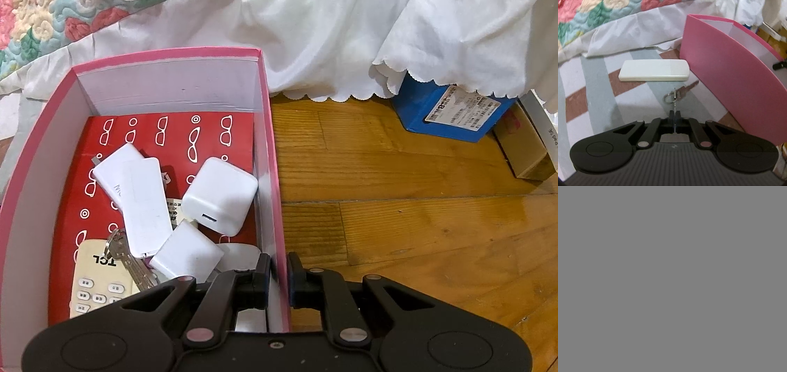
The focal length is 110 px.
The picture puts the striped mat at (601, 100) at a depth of 0.169 m.
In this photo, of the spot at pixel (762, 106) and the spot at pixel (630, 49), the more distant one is the spot at pixel (630, 49).
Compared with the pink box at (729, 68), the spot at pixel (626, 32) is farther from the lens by 0.055 m.
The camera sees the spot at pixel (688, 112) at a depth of 0.175 m.
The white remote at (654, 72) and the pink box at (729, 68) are 0.133 m apart.
